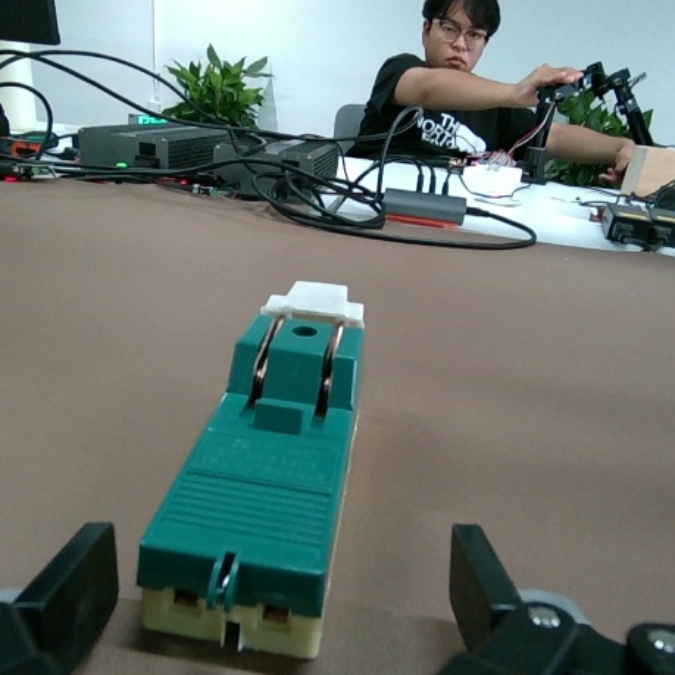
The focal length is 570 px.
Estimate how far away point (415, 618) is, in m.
0.153
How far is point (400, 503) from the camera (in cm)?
19.7
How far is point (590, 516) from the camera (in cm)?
20.0
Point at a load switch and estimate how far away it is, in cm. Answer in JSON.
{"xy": [269, 488], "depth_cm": 15.1}
